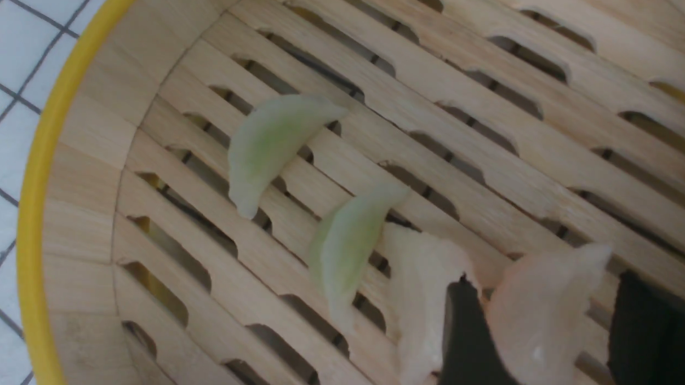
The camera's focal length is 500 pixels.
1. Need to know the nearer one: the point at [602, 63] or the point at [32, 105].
point at [602, 63]
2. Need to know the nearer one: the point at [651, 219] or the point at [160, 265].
point at [651, 219]
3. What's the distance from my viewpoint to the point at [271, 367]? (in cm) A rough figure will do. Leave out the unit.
16
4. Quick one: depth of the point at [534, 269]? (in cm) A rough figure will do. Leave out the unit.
15
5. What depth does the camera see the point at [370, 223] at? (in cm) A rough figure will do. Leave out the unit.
17
